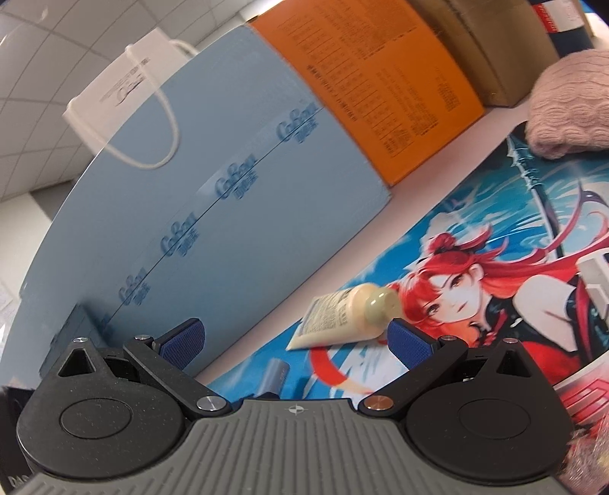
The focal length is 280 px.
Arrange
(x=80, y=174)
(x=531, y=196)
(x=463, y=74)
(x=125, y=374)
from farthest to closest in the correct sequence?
(x=80, y=174)
(x=463, y=74)
(x=531, y=196)
(x=125, y=374)

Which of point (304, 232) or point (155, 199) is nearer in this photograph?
point (155, 199)

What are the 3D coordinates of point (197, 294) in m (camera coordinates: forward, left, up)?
(0.305, 0.109, -0.046)

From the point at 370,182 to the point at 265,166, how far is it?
4.70 inches

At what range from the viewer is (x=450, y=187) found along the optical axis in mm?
251

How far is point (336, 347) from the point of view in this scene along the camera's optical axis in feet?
0.690

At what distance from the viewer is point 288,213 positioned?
29.9 cm

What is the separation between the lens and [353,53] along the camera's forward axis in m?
0.277

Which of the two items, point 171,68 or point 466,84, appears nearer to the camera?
point 171,68

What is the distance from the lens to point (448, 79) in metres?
0.281

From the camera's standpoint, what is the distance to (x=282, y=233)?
1.001 ft

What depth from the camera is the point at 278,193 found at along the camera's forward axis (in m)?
0.291

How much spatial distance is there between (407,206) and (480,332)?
0.604 feet

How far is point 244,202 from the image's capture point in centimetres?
28.6

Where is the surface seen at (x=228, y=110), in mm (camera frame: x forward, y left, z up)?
(256, 65, 143)

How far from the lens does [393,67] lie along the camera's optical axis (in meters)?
0.282

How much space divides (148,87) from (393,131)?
29.8cm

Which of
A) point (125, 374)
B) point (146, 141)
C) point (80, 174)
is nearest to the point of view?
point (125, 374)

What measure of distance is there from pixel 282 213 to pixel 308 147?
7.5 centimetres

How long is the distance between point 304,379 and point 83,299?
10.97 inches

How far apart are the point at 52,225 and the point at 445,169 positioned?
0.465 meters

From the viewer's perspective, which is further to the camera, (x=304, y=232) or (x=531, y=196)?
(x=304, y=232)

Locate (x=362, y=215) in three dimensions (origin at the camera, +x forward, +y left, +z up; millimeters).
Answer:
(320, -79, 43)
